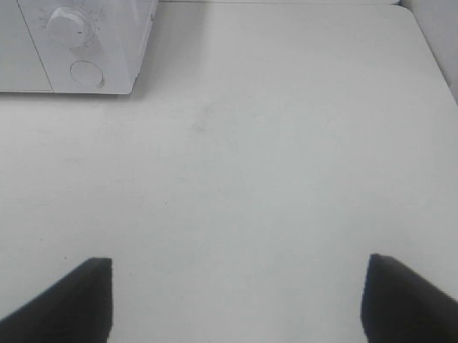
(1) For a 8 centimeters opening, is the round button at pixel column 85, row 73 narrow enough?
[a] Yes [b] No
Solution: a
